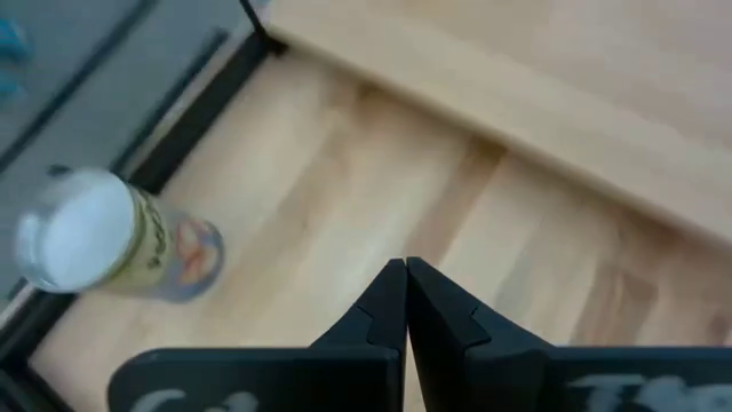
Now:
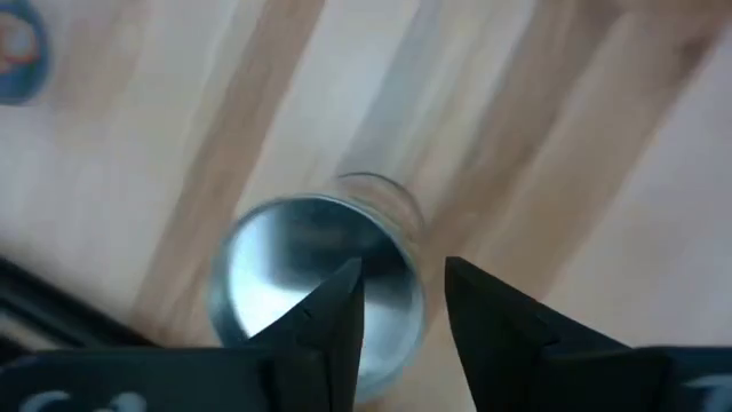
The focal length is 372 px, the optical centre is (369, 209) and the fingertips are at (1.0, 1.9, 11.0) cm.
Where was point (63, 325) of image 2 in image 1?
out of view
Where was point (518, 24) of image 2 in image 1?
[584, 291]
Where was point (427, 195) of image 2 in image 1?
out of view
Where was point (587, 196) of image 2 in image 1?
out of view
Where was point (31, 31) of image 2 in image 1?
[217, 252]
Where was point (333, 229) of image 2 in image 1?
out of view
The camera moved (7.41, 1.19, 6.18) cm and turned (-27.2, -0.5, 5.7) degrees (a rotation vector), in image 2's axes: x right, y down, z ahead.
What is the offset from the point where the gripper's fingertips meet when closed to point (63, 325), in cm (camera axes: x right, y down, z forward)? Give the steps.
In image 1: out of view, so can't triangulate
Estimated depth ≈ 24.6 cm
Right of the camera ≈ -20.6 cm
Down from the camera ≈ 7.8 cm
From the fingertips = (right, down, depth) − fingertips = (-20.6, 7.8, 24.6) − (1.0, 1.9, 11.0) = (-21.6, 5.9, 13.6) cm
Would closing now pinch that exact spot? no
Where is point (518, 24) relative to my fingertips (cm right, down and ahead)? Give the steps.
In image 1: (584, 291)
Lens distortion: small
Without the rotation = (584, 291) rotated by (27.2, 0.5, -5.7) degrees = (592, 88)
Parallax in x = 592 − 518 = 74 px
Pixels from centre = 592 − 369 = 223 px
Depth = (focal length × move right − pixels from centre × move ahead) ÷ parallax = (372 × 7.41 − 223 × 6.18) ÷ 74 = (2756.52 − 1378.14) ÷ 74 = 1378.38 ÷ 74 = 18.6 cm
Right of the camera ≈ 7.5 cm
Down from the camera ≈ -9.4 cm
From the fingertips = (right, down, depth) − fingertips = (7.5, -9.4, 18.6) − (1.0, 1.9, 11.0) = (6.5, -11.3, 7.6) cm
Would closing now pinch that exact spot? no
